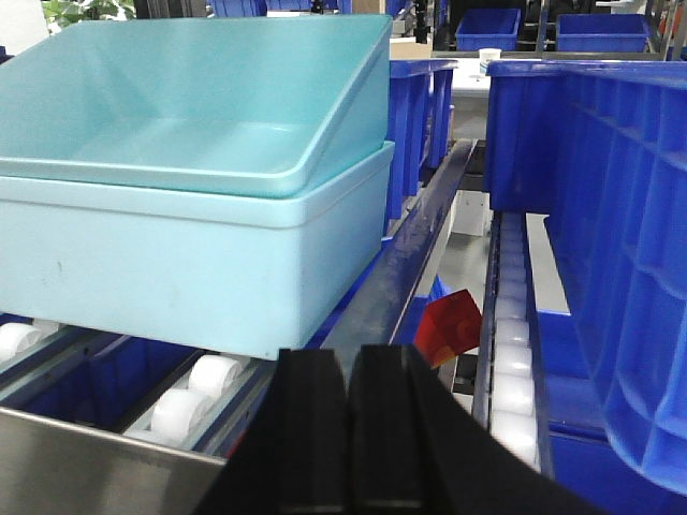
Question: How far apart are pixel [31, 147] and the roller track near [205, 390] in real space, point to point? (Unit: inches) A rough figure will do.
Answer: approximately 11 inches

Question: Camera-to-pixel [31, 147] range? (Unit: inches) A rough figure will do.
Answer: approximately 18 inches

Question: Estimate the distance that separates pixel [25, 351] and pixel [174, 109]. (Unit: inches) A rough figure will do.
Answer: approximately 11 inches

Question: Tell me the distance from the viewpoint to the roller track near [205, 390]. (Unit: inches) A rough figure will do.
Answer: approximately 12 inches

